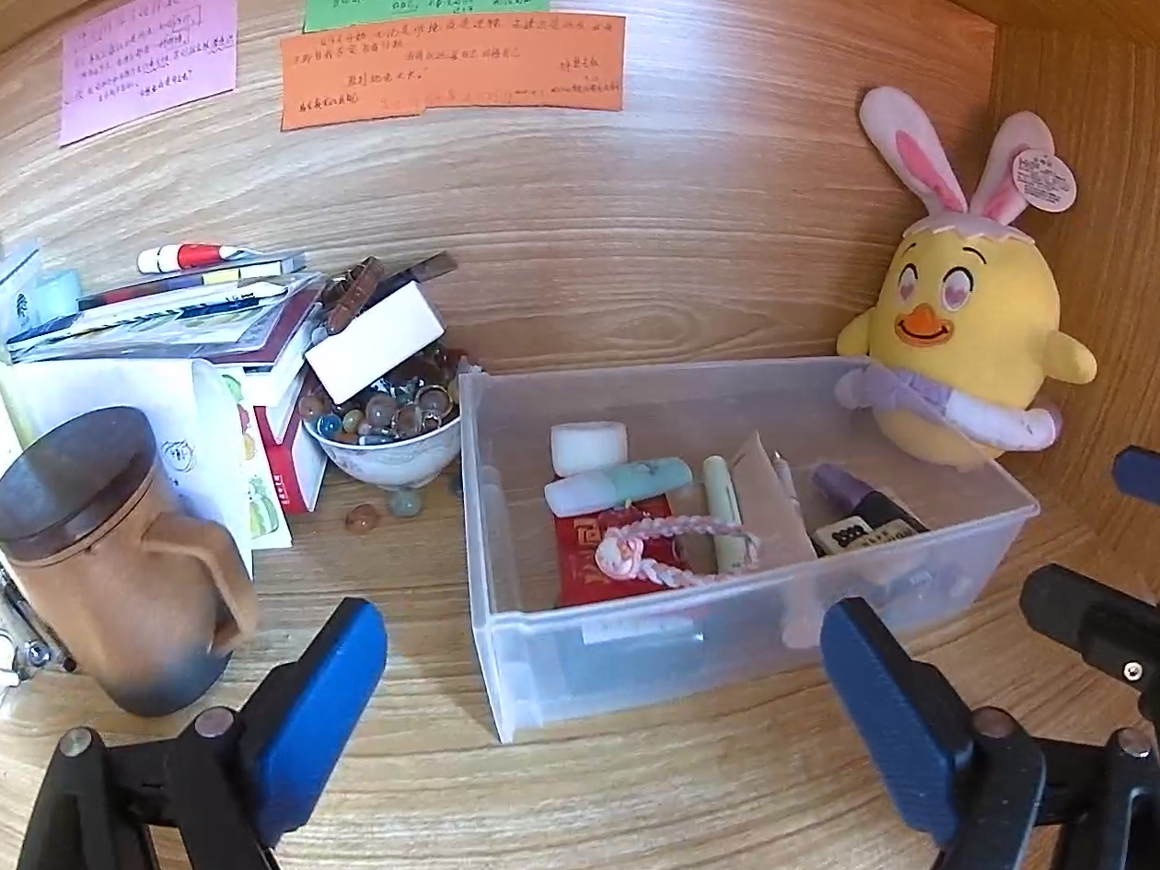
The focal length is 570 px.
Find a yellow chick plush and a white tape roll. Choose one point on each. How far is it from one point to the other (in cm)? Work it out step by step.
Yellow chick plush: pixel (965, 316), depth ≈ 29.7 cm
White tape roll: pixel (576, 445), depth ≈ 27.6 cm
Difference across the image ≈ 25.4 cm
Depth difference = 29.7 - 27.6 = 2.1 cm
Straight-line distance = √(difference across the image² + depth difference²) = √(25.4² + 2.1²) = 25.5 cm
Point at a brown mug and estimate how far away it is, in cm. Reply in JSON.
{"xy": [146, 594], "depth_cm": 15.6}
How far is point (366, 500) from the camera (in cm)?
31.8
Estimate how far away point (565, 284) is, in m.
0.364
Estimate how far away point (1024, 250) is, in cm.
28.1
